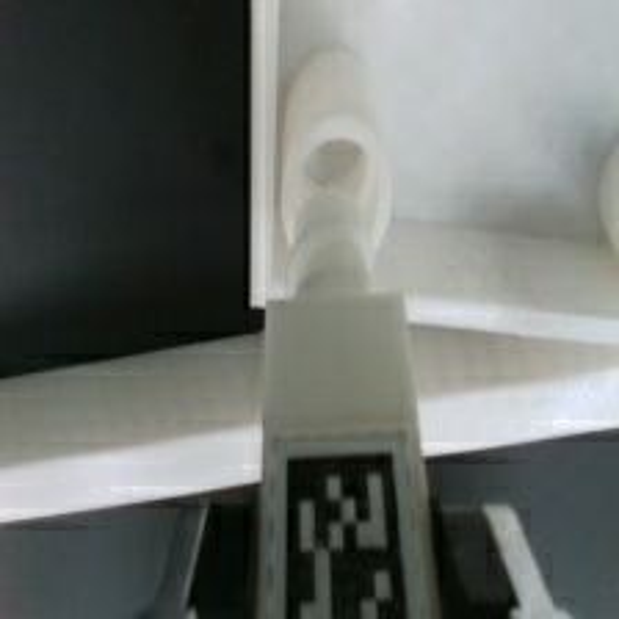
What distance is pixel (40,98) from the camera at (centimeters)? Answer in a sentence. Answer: The distance from the camera to pixel (40,98) is 15 cm.
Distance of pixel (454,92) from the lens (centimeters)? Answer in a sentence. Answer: From the viewpoint of this photo, pixel (454,92) is 14 cm away.
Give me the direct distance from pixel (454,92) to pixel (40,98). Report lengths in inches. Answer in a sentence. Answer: As the crow flies, pixel (454,92) to pixel (40,98) is 5 in.
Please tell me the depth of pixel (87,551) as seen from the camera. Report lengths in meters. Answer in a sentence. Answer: Measured from the camera, pixel (87,551) is 0.25 m away.
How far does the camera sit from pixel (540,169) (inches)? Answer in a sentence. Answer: Pixel (540,169) lies at roughly 6 in from the camera.
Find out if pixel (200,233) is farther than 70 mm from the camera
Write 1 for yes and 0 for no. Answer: 1
